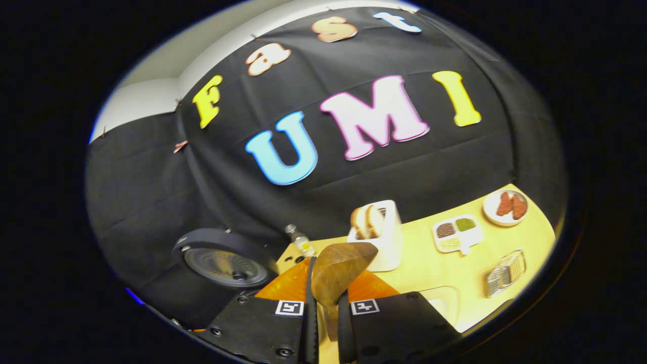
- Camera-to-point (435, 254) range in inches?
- That's 14.6 inches.
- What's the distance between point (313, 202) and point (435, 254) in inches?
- Straight line: 22.0 inches.
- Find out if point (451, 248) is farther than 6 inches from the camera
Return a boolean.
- true
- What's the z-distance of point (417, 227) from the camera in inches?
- It's 21.0 inches away.
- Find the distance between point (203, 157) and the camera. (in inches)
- Somewhere near 31.2 inches.
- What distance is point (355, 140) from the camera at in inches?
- It's roughly 22.9 inches from the lens.
